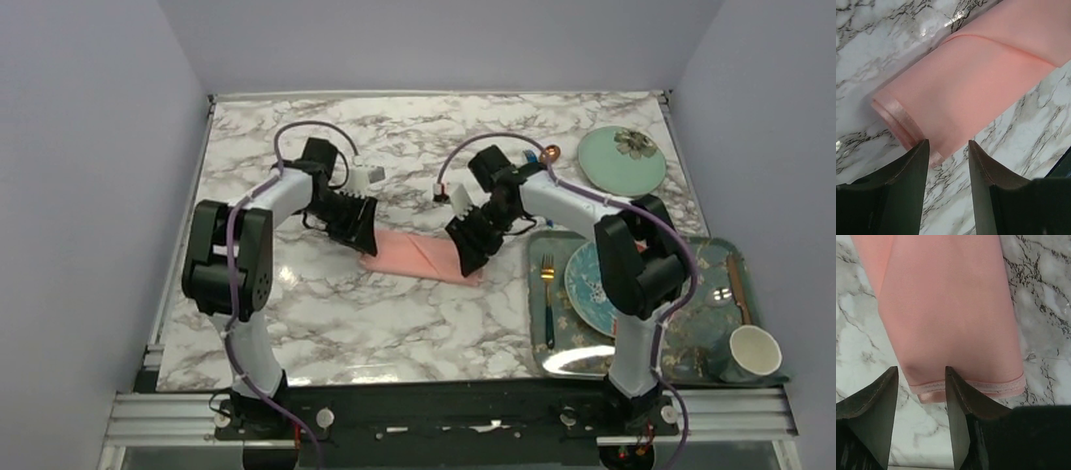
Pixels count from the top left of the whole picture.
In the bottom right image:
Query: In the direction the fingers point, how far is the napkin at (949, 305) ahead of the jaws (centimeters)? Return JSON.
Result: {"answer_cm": 1.9}
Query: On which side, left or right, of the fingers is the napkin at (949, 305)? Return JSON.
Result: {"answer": "right"}
